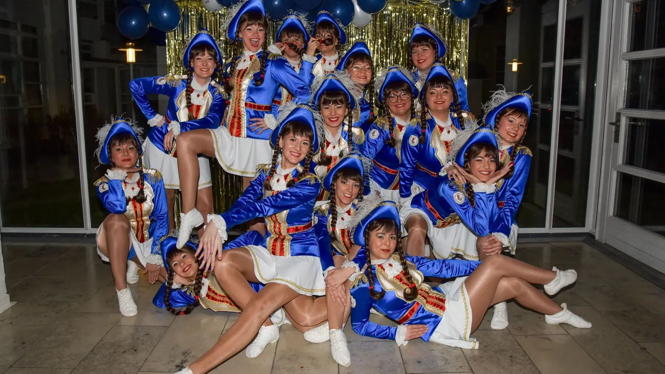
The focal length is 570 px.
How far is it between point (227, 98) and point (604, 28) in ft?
10.7

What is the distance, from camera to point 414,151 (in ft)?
12.8

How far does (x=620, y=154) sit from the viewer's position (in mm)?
4785

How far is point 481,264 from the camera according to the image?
3.05m

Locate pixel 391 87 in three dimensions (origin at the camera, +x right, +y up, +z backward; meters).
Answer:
(0.41, 0.69, -3.98)

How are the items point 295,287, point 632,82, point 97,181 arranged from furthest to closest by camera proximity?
point 632,82 → point 97,181 → point 295,287

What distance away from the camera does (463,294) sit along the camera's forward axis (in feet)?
9.94

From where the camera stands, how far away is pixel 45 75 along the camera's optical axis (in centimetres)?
504

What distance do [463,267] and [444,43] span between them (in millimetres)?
1900

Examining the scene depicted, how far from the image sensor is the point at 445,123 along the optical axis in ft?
12.9

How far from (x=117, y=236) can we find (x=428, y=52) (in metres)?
2.50

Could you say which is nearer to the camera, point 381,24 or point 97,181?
point 97,181

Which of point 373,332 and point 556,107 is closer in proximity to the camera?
point 373,332

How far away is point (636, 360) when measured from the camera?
292 centimetres

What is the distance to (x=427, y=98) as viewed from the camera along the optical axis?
393 centimetres

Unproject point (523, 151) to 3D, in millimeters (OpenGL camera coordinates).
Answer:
(1206, 224, -3631)

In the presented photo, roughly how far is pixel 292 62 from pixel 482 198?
1.66 meters

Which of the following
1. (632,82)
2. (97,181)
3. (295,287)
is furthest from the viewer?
(632,82)

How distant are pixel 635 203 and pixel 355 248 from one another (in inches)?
105

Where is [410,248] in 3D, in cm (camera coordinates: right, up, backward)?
(49, -39, -362)

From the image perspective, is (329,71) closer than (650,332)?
No

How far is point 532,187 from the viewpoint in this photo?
17.3 feet

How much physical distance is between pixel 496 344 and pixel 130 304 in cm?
218
